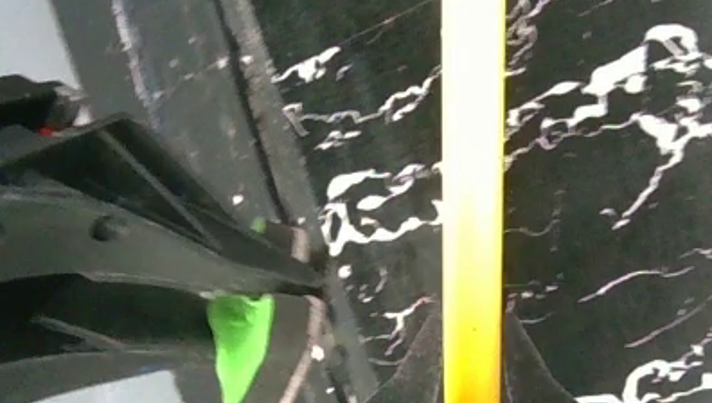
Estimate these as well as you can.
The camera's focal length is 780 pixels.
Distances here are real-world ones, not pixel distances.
Q: The spot at 416,137 to the spot at 240,182, how far? A rough figure will do.
A: around 12 centimetres
Q: in the picture how much farther away the spot at 387,250 is than the spot at 524,110
A rough figure will do.
A: around 6 centimetres
Q: What's the front-to-back distance from the spot at 416,137 to the spot at 240,182, relative to the camera? A rough figure will do.
A: around 7 centimetres
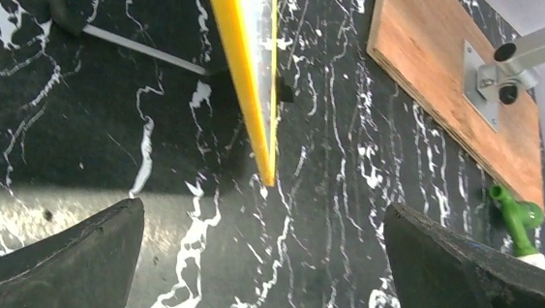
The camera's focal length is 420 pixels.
Q: The spot at 356,285 to the spot at 162,11, how far? A rough figure will do.
A: around 26 centimetres
Q: in the picture how much farther away the spot at 363,105 is than the spot at 120,60
A rough figure will do.
A: around 16 centimetres
Q: What's the front-to-back distance from the spot at 356,285 to the spot at 508,245, relative to the camera? A rough figure will do.
A: around 22 centimetres
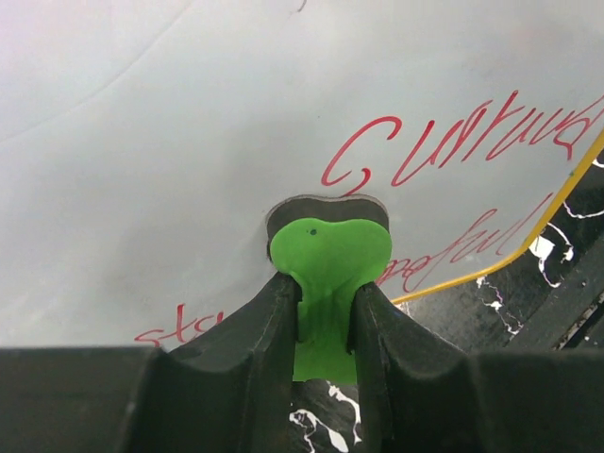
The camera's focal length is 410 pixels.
Q: The spot at 595,263 to the spot at 477,295, how far? A rough figure will do.
A: around 8 centimetres
Q: in the picture how much farther away the spot at 580,326 is than the spot at 136,200
A rough figure will do.
A: around 12 centimetres
Q: What's the front-to-back distance from the spot at 400,134 to the spot at 477,295, relative to the camera? A rough figure will do.
A: around 12 centimetres
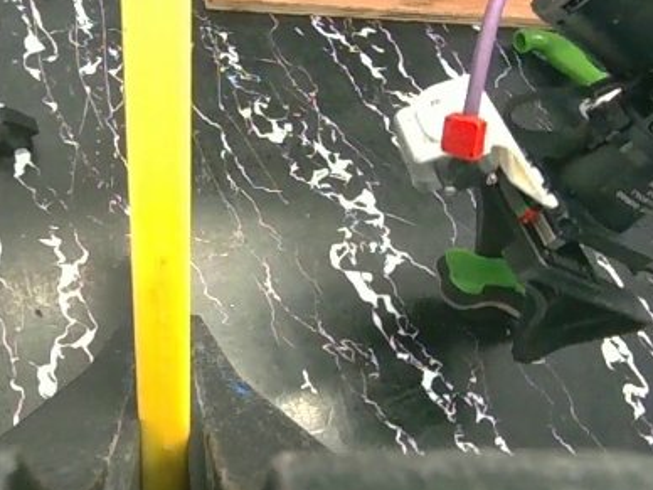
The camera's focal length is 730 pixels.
Q: The spot at 401,411 to the spot at 611,39, how far? A rough figure will do.
A: around 24 centimetres
Q: in the picture how much farther away the spot at 275,53 is than the spot at 42,305
A rough figure will do.
A: around 17 centimetres
Q: What's the front-to-back distance from the spot at 611,39 to the spot at 401,411, relative to the camera? A rough figure will do.
A: around 12 centimetres
